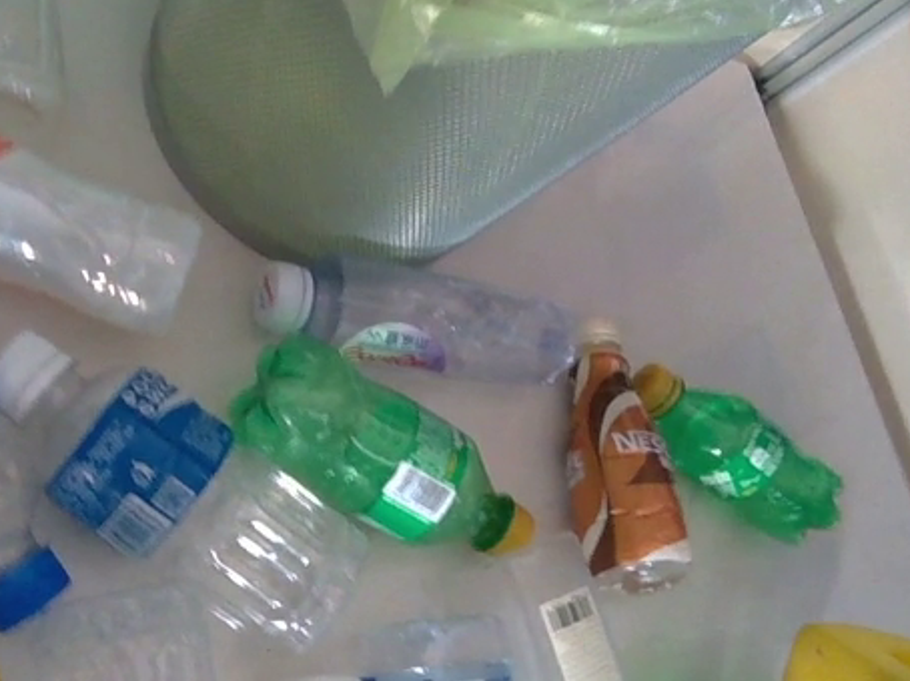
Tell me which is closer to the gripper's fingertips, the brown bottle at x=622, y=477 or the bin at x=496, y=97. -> the bin
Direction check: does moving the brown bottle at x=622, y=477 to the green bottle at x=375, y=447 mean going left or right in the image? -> left
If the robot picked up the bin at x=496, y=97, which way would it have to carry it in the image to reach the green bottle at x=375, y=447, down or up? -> down
